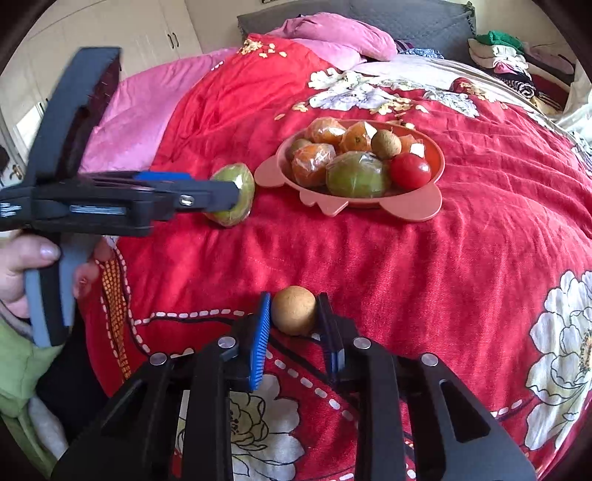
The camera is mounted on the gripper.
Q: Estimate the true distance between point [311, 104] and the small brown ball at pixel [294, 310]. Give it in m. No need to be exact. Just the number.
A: 0.31
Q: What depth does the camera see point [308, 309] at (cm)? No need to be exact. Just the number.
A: 11
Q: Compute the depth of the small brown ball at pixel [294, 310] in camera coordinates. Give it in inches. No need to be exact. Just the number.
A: 4
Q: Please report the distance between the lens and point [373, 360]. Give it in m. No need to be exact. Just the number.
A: 0.07
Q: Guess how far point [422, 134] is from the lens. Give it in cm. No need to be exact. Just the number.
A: 17
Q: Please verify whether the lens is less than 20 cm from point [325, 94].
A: No
